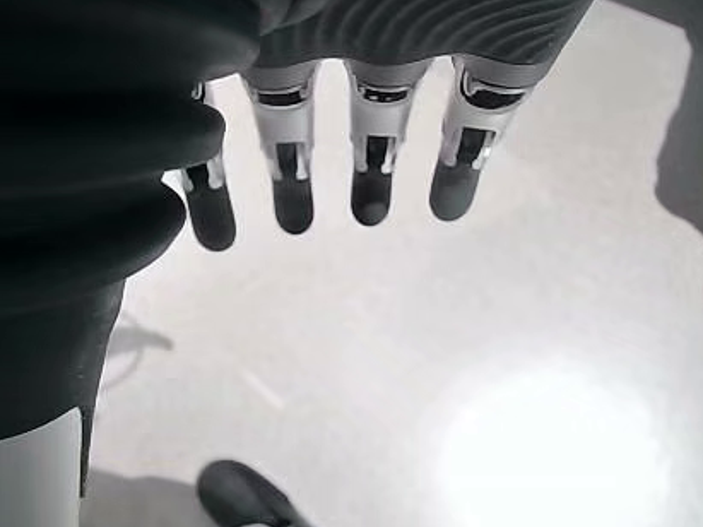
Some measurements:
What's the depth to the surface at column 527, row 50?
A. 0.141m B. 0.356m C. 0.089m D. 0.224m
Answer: C
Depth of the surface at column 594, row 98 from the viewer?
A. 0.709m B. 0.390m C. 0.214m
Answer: A
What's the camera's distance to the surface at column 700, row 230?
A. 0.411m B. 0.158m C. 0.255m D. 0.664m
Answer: D
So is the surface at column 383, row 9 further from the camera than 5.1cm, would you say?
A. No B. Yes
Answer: B
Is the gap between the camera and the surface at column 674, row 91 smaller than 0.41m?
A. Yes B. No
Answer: B
